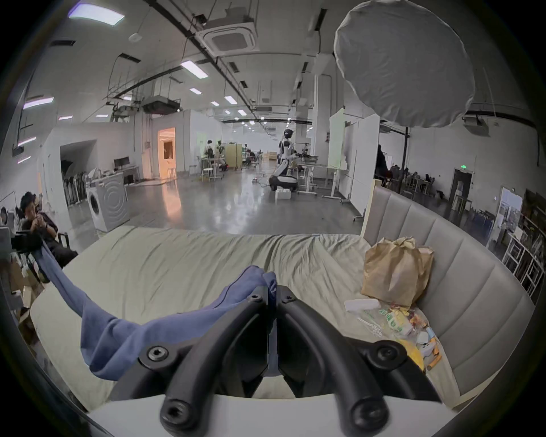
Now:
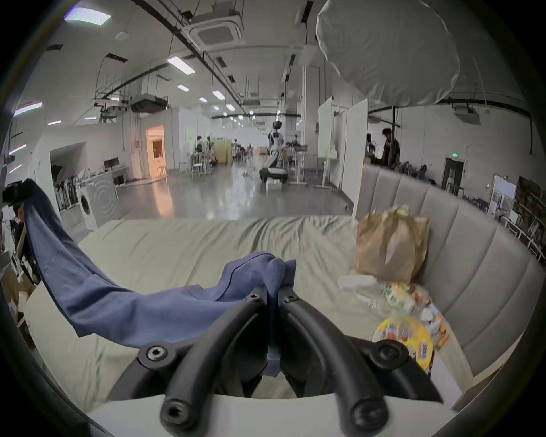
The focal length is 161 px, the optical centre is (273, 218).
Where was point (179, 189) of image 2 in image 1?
[188, 192]
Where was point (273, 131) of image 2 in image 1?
[284, 140]
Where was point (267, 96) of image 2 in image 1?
[278, 103]
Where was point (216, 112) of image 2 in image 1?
[228, 117]
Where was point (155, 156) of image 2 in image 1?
[166, 157]
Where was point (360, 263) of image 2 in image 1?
[365, 287]
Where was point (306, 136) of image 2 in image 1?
[316, 145]
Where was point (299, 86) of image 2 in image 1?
[310, 94]
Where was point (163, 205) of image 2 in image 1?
[172, 207]
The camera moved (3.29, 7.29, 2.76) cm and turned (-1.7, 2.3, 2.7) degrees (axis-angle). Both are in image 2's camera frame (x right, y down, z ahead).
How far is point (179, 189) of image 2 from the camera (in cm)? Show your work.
Match in image 1: (188, 192)
Lens distortion: too large to triangulate
Depth ≈ 370.1 cm
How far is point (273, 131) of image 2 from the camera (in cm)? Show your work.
Match in image 1: (284, 140)
Lens distortion: too large to triangulate
Depth ≈ 346.7 cm
